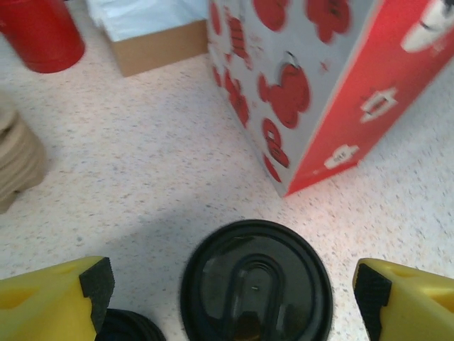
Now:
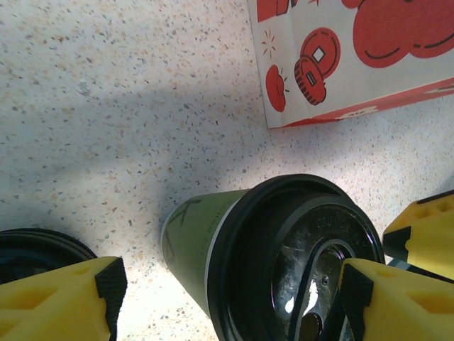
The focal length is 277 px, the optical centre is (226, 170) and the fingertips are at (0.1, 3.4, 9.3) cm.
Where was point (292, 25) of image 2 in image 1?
[254, 123]
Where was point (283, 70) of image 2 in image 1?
[265, 153]
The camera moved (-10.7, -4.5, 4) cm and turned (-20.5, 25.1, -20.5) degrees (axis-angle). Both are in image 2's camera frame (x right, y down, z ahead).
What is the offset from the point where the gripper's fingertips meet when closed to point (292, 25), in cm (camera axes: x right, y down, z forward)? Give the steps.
Match in image 1: (254, 123)
Lens distortion: small
Corrected for the turn = (254, 123) rotated by (20.5, -25.1, 20.5) degrees = (164, -3)
Parallax in x = 164 - 292 = -128 px
Pixels from centre = 164 - 226 = -62 px
Depth = (focal length · move right - pixels from centre · move ahead) / parallax = (277 · (-10.7) - (-62) · 4) / (-128) = (-2963.9 - (-248)) / (-128) = -2715.9 / (-128) = 21.2 cm
Right of the camera = (x - centre x) · depth / focal length = (292 - 226) · 21.2 / 277 = 5.1 cm
Down from the camera = (y - centre y) · depth / focal length = (25 - 170) · 21.2 / 277 = -11.1 cm
Offset = (right, down, depth) - fingertips = (5.1, -11.1, 21.2) - (0.1, 3.4, 9.3) = (5.0, -14.5, 11.9) cm
Would closing now pinch that exact spot? no
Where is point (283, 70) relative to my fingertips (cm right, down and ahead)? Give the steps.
Match in image 1: (265, 153)
Lens distortion: small
Corrected for the turn = (265, 153) rotated by (20.5, -25.1, 20.5) degrees = (164, 39)
Parallax in x = 164 - 283 = -119 px
Pixels from centre = 164 - 226 = -62 px
Depth = (focal length · move right - pixels from centre · move ahead) / parallax = (277 · (-10.7) - (-62) · 4) / (-119) = (-2963.9 - (-248)) / (-119) = -2715.9 / (-119) = 22.8 cm
Right of the camera = (x - centre x) · depth / focal length = (283 - 226) · 22.8 / 277 = 4.7 cm
Down from the camera = (y - centre y) · depth / focal length = (70 - 170) · 22.8 / 277 = -8.2 cm
Offset = (right, down, depth) - fingertips = (4.7, -8.2, 22.8) - (0.1, 3.4, 9.3) = (4.6, -11.6, 13.5) cm
Would closing now pinch that exact spot? no
